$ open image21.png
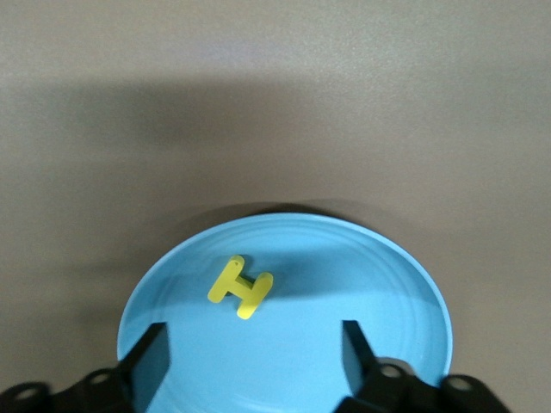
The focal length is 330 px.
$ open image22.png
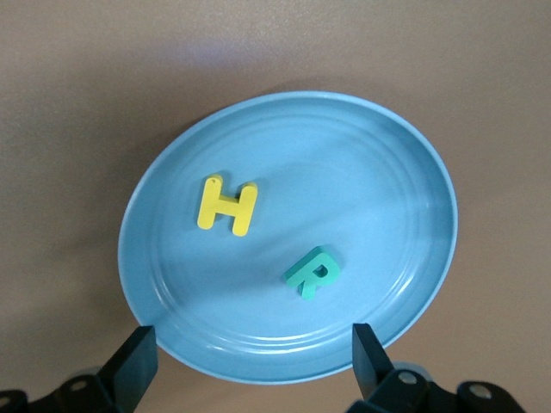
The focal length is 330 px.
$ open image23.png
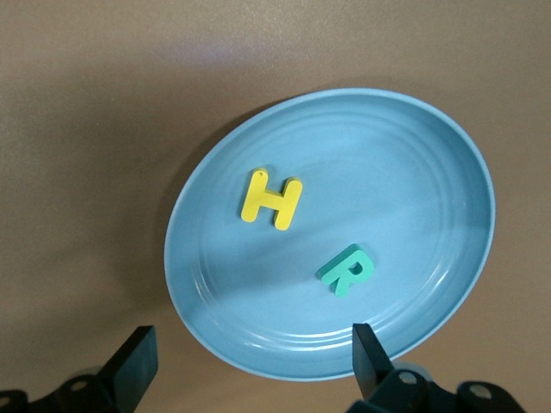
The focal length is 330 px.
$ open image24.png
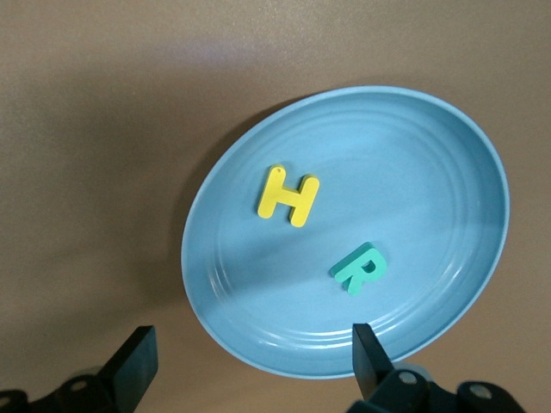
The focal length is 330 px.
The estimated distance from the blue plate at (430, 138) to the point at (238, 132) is 10.9 cm.
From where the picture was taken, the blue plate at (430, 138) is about 18.9 cm away.
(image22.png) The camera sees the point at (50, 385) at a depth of 23.6 cm.
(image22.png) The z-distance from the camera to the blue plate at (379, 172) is 19.8 cm.
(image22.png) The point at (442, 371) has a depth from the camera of 29.6 cm.
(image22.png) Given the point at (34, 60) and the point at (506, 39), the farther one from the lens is the point at (506, 39).
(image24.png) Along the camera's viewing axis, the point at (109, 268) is 20.4 cm out.
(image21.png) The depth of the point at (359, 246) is 18.8 cm.
